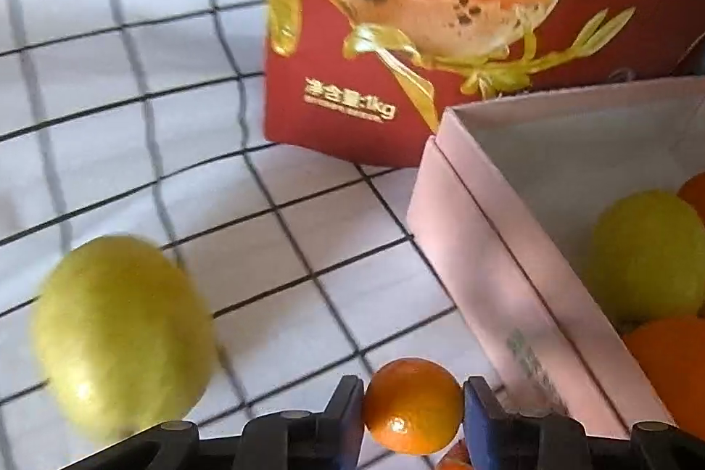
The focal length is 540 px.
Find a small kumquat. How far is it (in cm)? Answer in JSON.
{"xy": [413, 405], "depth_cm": 13.2}
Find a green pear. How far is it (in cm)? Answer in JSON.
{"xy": [122, 336], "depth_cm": 13.2}
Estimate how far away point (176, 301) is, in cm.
14.7
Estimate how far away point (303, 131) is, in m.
0.248
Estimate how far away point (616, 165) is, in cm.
27.2
